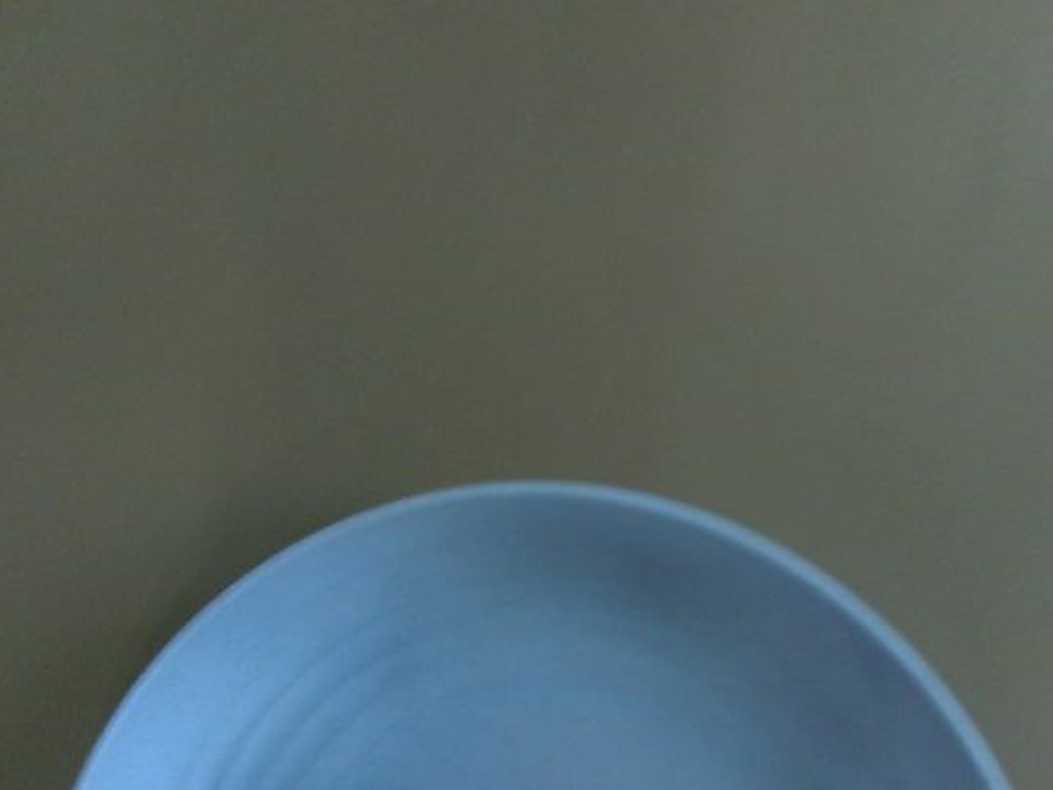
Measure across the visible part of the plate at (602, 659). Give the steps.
Real size: about 18.9 cm
Edges: (118, 710), (962, 710)
Size in pixels = 962 - 118 = 844 px
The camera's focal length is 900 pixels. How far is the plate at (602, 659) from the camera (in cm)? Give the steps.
Depth = focal length * real size / size in pixels = 900 * 18.9 / 844 = 20.2 cm
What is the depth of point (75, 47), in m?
0.251
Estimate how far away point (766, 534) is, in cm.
22.2
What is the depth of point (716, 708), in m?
0.215
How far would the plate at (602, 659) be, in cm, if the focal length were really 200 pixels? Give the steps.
Depth = focal length * real size / size in pixels = 200 * 18.9 / 844 = 4.5 cm
